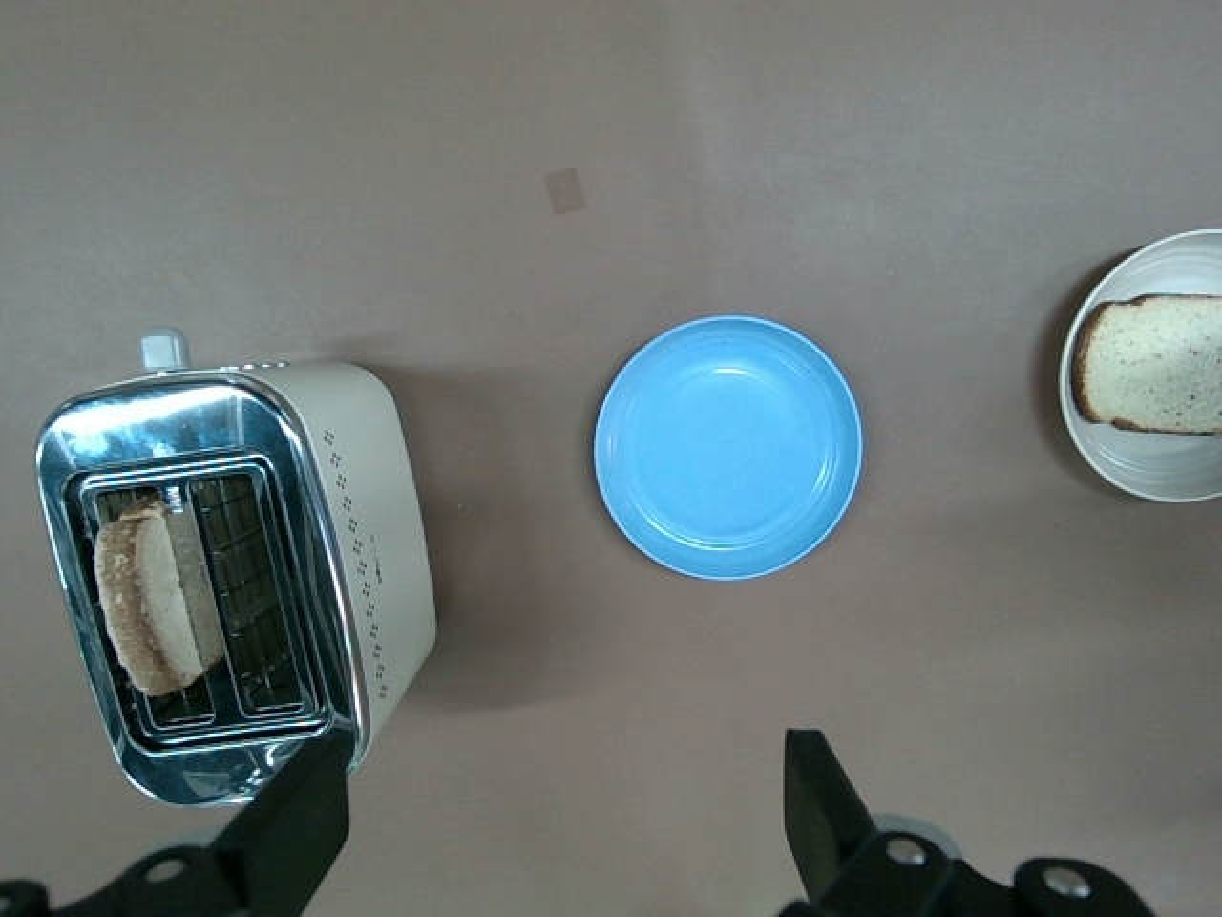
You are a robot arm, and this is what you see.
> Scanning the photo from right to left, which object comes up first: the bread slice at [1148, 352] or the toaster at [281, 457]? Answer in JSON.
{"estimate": "the bread slice"}
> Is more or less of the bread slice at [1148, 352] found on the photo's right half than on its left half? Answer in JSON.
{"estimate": "more"}
